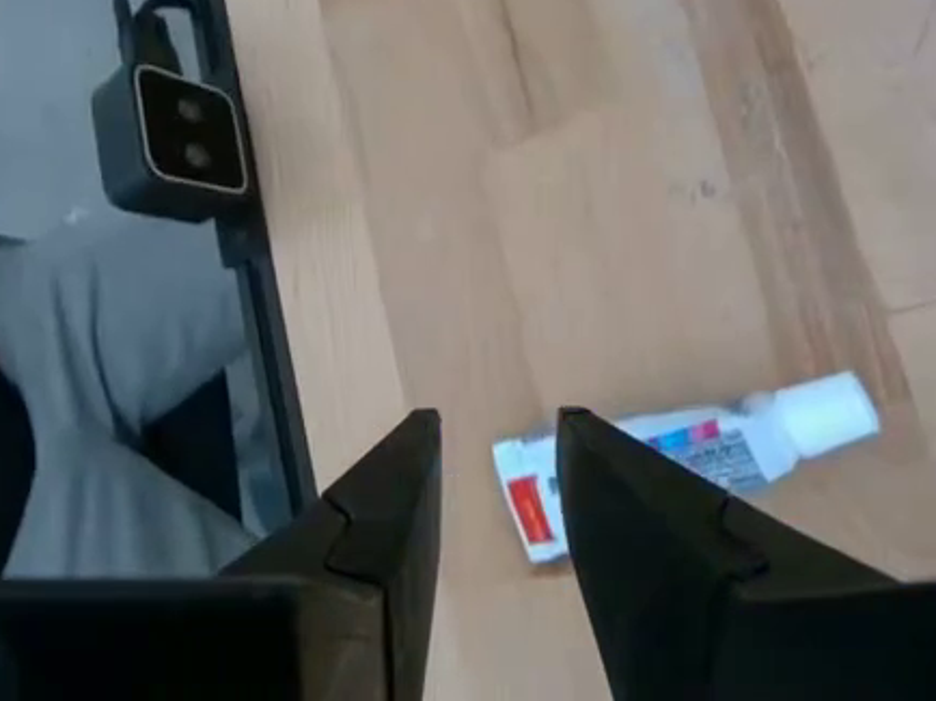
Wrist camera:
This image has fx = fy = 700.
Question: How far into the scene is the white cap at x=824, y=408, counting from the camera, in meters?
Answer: ~0.161 meters

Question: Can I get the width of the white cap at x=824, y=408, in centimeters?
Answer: ~2.0 centimeters

